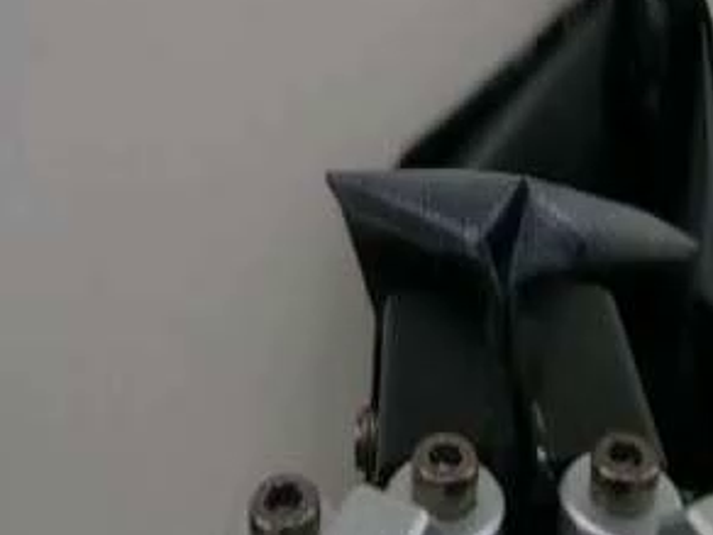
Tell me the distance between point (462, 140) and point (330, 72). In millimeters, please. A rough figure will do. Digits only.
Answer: 74
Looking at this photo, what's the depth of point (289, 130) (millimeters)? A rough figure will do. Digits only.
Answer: 413
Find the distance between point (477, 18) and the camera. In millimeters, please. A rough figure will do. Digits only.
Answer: 430
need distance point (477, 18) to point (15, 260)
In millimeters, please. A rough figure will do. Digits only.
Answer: 251
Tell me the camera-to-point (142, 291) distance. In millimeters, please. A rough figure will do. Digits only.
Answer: 406
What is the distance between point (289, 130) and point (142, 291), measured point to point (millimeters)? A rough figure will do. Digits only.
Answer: 95
